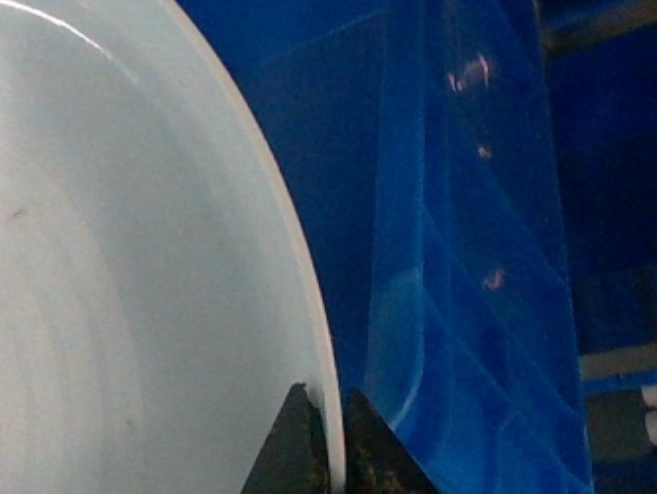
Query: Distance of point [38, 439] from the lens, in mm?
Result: 118 millimetres
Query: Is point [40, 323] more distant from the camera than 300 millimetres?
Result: no
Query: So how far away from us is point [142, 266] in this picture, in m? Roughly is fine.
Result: 0.11 metres
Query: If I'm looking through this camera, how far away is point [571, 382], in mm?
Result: 333 millimetres
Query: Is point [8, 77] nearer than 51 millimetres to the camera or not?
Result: no
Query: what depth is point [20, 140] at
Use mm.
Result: 122 millimetres
